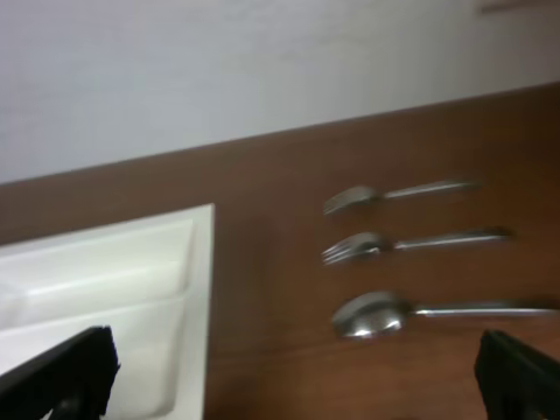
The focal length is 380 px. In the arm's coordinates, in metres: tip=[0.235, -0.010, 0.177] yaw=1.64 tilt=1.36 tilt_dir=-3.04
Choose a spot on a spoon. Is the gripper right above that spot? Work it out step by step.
Spoon: at (371, 316)
Going straight down, the gripper lands: below the image
Offset right in the image ~ 0.038 m
Offset up in the image ~ 0.150 m
Image right, in the arm's axes = (cos(yaw), sin(yaw)) = (cos(1.64), sin(1.64)) = (-0.069, 0.998)
Image up, in the arm's axes = (-sin(yaw), cos(yaw)) = (-0.998, -0.069)
Move = offset right * image right + offset up * image up = 0.038 * (-0.069, 0.998) + 0.150 * (-0.998, -0.069) = (-0.152, 0.028) m
Goal = tip + move = (0.235, -0.010) + (-0.152, 0.028) = (0.083, 0.018) m
Length of the move = sqrt((-0.152)**2 + 0.028**2) = 0.155 m
Lined up (within 0.02 m)? 0.155 >= 0.02, so no
